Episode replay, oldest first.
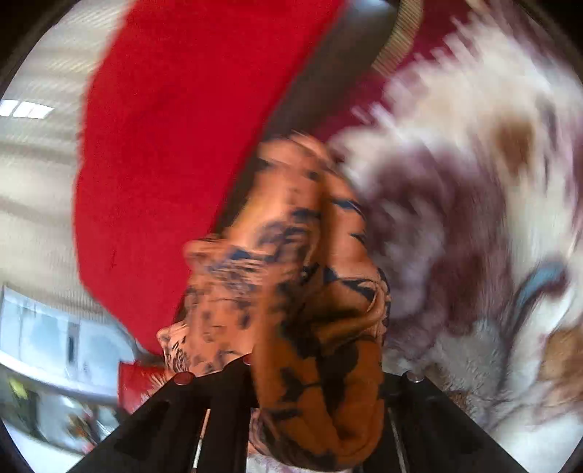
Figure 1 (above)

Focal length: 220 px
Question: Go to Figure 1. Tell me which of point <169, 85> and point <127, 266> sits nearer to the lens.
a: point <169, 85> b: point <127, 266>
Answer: a

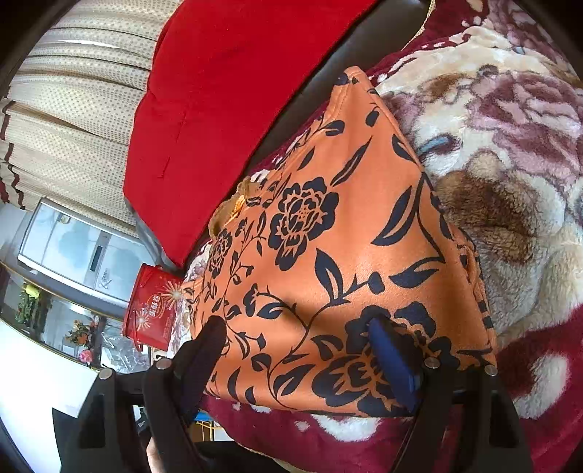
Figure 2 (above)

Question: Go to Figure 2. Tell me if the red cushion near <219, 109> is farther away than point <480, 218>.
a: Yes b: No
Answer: a

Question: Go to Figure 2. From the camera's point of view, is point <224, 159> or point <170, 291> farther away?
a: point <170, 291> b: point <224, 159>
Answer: a

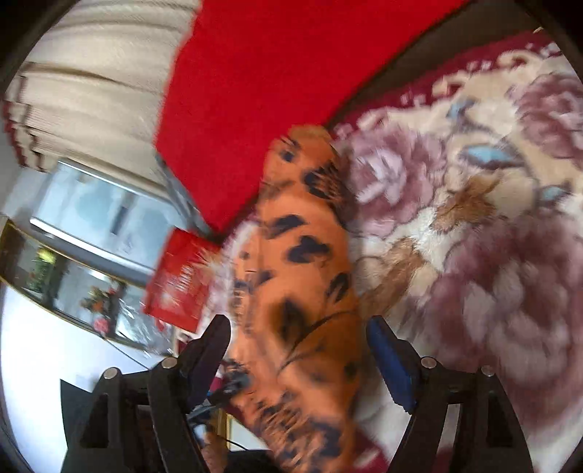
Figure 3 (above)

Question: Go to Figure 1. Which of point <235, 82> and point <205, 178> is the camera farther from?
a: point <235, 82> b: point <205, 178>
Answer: b

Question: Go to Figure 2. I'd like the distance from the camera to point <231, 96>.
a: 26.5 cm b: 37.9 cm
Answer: b

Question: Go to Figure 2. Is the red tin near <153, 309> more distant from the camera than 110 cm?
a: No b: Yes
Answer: a

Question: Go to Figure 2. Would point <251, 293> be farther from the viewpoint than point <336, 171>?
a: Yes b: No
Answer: a

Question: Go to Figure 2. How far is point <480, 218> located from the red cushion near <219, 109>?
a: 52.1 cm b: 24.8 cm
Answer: a

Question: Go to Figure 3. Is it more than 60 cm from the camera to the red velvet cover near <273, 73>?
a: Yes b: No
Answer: b

